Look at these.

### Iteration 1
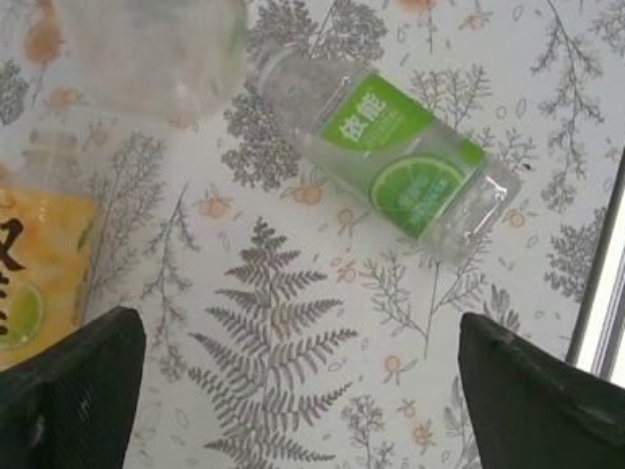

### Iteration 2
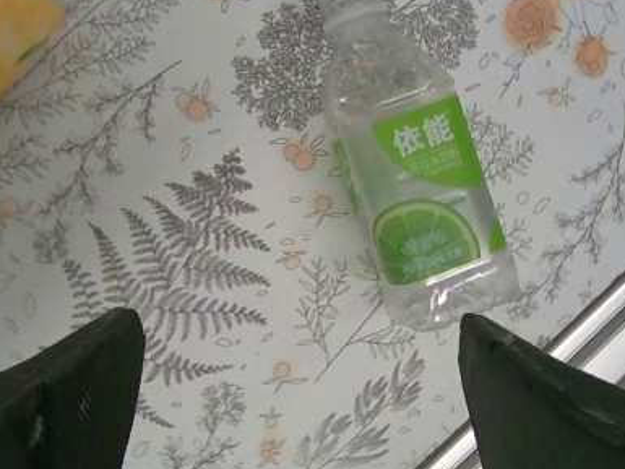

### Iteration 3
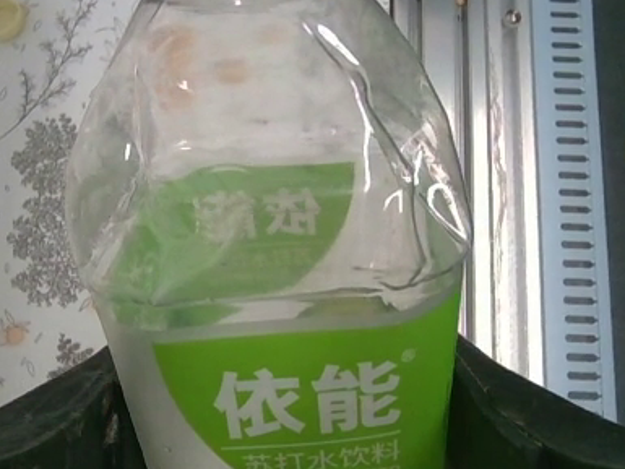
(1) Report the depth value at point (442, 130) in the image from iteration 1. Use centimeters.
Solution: 32.0 centimetres
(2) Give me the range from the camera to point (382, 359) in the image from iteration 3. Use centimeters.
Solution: 8.8 centimetres
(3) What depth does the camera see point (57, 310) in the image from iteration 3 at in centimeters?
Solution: 37.2 centimetres
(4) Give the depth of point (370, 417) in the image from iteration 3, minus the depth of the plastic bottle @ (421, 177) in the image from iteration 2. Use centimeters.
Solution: -18.5 centimetres
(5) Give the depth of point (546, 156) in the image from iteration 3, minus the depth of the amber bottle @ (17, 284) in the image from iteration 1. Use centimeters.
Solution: 5.3 centimetres
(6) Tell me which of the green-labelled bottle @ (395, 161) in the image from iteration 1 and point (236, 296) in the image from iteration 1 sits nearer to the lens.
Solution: the green-labelled bottle @ (395, 161) in the image from iteration 1
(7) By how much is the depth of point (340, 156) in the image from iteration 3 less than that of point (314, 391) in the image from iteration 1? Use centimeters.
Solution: 29.0 centimetres
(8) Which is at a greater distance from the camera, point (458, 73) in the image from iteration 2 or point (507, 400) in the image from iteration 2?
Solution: point (458, 73) in the image from iteration 2
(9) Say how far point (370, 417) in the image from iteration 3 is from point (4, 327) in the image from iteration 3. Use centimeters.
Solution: 33.8 centimetres
